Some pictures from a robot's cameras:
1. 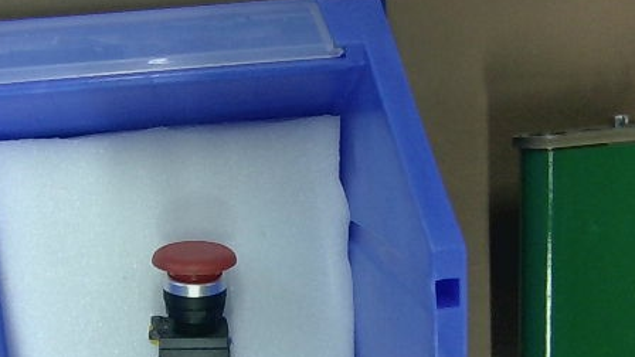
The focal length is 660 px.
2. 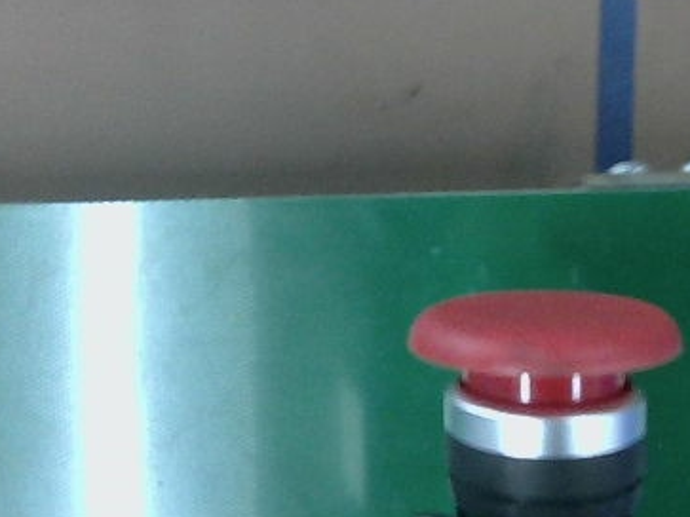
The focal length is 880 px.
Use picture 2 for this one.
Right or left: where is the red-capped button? Right
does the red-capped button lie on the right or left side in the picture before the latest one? Left
